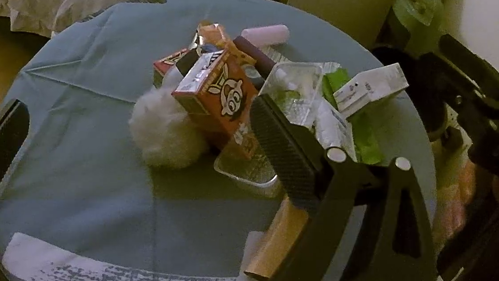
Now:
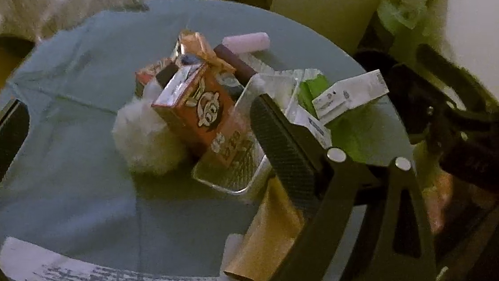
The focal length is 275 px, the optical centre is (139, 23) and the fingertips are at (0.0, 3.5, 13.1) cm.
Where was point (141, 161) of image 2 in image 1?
[158, 152]
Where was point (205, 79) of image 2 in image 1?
[228, 65]
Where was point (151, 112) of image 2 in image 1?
[171, 101]
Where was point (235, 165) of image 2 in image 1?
[257, 157]
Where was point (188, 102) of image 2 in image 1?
[211, 89]
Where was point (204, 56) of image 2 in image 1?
[225, 45]
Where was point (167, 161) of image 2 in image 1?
[186, 152]
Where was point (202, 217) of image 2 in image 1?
[223, 212]
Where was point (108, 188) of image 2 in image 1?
[122, 181]
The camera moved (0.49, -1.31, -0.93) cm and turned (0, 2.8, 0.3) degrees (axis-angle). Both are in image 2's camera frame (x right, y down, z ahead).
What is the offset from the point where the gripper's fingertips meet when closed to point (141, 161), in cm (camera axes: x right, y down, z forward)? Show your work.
Same point in image 1: (158, 152)
Lens distortion: too large to triangulate
Estimated depth ≈ 21.2 cm
Right of the camera ≈ 0.2 cm
Down from the camera ≈ 11.6 cm
From the fingertips = (right, down, depth) - fingertips = (0.2, 11.6, 21.2) - (0.0, 3.5, 13.1) = (0.2, 8.1, 8.1) cm
Would closing now pinch that exact spot? no
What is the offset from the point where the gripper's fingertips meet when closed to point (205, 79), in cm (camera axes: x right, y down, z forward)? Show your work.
Same point in image 1: (228, 65)
Lens distortion: small
With the camera's turn undone = (228, 65) rotated by (0, -2.8, -0.3) degrees = (214, 64)
Parallax in y = 64 - 79 = -15 px
Pixels from centre = 64 - 23 = 41 px
Depth = (focal length × move down - pixels from centre × move ahead) / parallax = (275 × (-1.31) - 41 × (-0.93)) / (-15) = (-360.25 - (-38.13)) / (-15) = -322.12 / (-15) = 21.5 cm
Right of the camera ≈ 5.3 cm
Down from the camera ≈ 4.5 cm
From the fingertips = (right, down, depth) - fingertips = (5.3, 4.5, 21.5) - (0.0, 3.5, 13.1) = (5.3, 1.0, 8.4) cm
Would closing now pinch that exact spot? no
